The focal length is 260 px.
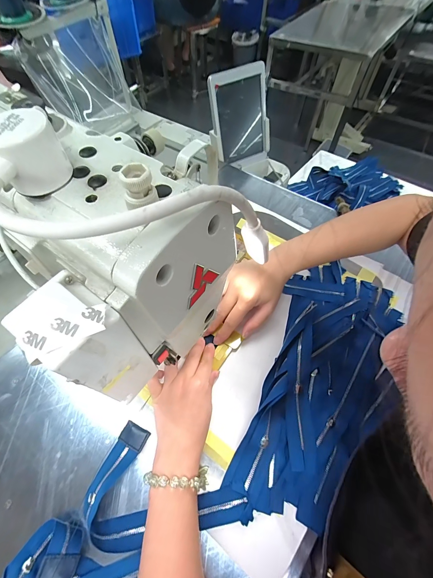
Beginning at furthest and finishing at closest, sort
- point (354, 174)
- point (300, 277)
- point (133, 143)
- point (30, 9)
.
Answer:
point (354, 174) > point (30, 9) > point (300, 277) > point (133, 143)

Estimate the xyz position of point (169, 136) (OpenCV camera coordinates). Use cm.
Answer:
(-18.0, -56.2, 98.2)

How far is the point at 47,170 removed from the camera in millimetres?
156

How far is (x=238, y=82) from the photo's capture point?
63.7 centimetres

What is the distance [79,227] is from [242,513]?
1.084ft

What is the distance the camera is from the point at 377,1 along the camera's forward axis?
1.59m

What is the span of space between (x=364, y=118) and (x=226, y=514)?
112.09 inches

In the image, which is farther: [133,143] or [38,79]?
[38,79]

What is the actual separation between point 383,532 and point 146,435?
0.25 meters

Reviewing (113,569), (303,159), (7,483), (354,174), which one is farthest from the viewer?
(303,159)

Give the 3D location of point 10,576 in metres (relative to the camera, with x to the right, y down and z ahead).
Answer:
(-0.202, 0.282, 0.226)

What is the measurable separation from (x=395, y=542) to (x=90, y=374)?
27.3cm

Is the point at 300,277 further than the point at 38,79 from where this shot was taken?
No

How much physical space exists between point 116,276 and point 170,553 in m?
0.25

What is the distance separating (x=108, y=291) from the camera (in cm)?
15.4

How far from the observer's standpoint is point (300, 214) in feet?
1.75

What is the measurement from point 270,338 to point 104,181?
0.30 meters

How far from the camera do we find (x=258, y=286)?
0.35 meters

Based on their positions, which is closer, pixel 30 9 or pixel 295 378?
pixel 295 378

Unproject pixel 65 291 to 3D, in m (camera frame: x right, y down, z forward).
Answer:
(-0.084, 0.002, 0.139)

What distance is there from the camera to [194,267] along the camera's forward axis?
17.9 centimetres

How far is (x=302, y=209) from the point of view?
1.778 ft

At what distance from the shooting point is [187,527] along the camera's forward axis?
0.23 metres
